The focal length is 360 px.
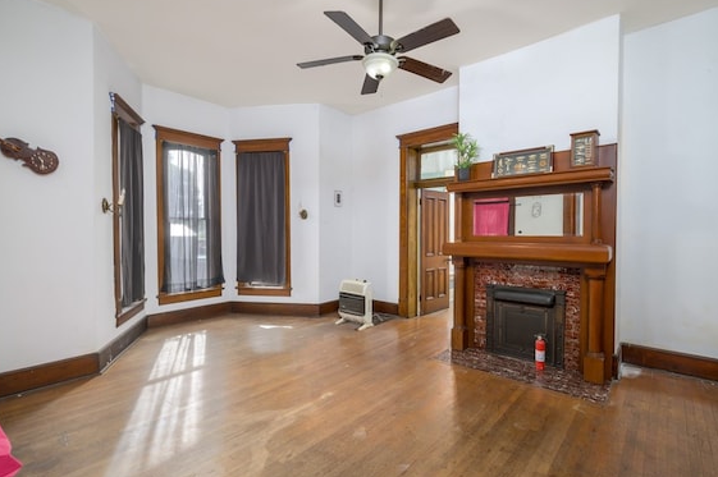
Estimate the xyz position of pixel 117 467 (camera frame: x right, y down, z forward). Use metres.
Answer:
(-1.36, 1.29, 2.10)

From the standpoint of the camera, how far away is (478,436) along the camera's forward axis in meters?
2.31

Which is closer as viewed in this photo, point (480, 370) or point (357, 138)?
point (480, 370)

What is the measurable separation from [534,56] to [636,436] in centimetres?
338

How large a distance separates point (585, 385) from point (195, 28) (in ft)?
15.7

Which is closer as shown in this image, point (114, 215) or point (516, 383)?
point (516, 383)

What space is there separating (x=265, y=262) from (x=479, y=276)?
328 centimetres

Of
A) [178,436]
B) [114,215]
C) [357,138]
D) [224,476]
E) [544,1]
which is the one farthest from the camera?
[357,138]

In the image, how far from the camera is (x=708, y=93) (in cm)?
304

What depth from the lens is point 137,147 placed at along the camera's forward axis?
4.54 metres

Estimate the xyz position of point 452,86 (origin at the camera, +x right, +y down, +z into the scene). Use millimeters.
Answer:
(1254, -2037, 4703)

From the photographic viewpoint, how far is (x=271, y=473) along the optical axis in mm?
2014

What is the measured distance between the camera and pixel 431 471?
1991 mm

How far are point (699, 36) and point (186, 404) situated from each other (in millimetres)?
5373

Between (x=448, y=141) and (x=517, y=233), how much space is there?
1.93 m

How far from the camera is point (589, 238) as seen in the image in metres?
3.11

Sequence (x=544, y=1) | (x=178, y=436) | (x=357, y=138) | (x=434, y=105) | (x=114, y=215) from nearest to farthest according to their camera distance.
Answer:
(x=178, y=436)
(x=544, y=1)
(x=114, y=215)
(x=434, y=105)
(x=357, y=138)

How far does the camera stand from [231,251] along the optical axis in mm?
5751

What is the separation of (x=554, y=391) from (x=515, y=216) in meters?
1.63

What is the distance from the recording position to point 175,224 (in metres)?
5.16

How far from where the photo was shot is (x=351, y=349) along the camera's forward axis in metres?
4.02

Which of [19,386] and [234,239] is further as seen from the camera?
[234,239]

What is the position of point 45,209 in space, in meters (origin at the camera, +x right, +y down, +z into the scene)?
(-2.65, -0.25, 3.16)
